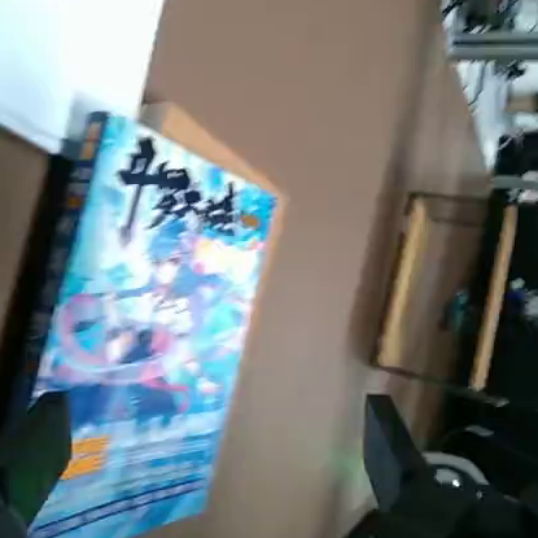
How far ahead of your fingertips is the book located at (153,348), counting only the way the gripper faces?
About 10.9 centimeters along the axis.

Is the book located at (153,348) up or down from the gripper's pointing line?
It's down in the gripper's frame.

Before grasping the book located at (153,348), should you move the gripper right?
No.

